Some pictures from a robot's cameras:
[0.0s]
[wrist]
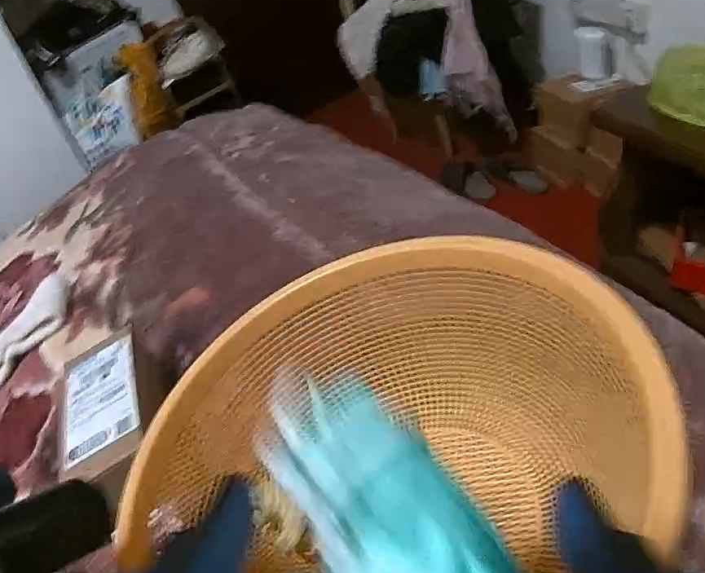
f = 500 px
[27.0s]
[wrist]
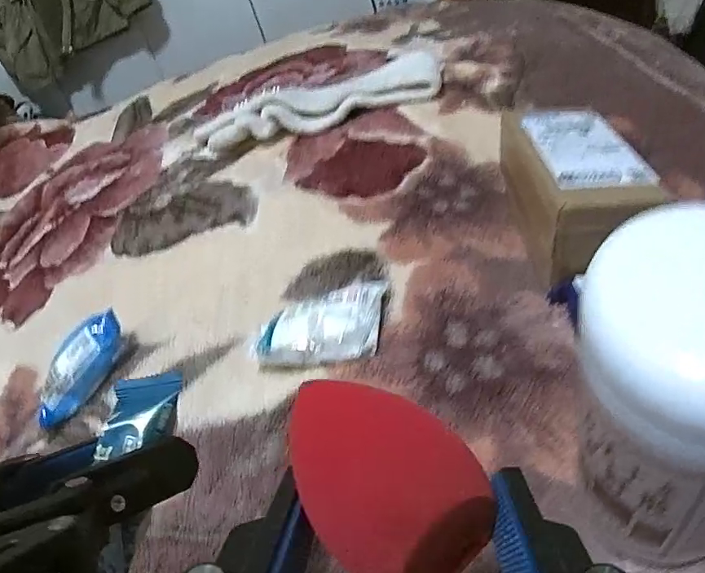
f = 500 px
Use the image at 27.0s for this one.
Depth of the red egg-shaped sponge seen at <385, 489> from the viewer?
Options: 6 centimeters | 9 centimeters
9 centimeters
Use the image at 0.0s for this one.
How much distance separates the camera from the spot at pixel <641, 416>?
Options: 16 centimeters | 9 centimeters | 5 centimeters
16 centimeters
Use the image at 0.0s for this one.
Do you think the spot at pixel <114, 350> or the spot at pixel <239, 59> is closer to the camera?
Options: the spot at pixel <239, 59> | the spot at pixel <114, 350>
the spot at pixel <114, 350>
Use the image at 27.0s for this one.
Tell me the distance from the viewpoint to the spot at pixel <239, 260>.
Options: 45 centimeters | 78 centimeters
45 centimeters
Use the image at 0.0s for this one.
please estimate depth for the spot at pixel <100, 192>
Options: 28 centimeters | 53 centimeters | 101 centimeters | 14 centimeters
101 centimeters
